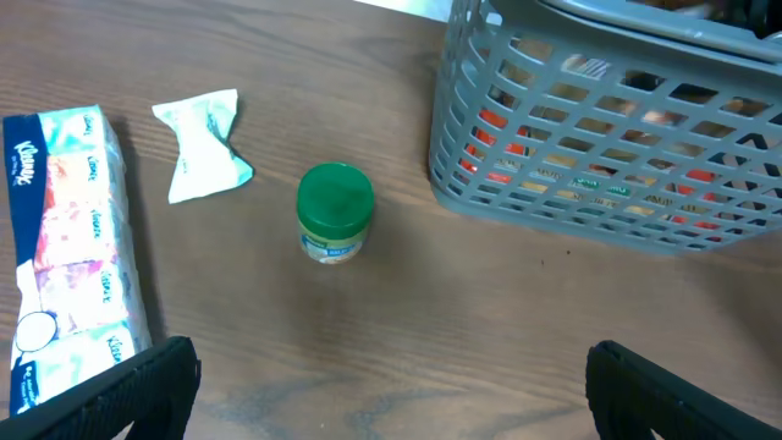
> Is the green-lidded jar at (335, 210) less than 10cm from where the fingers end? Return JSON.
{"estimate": false}
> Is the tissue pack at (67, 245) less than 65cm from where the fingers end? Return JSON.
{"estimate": true}
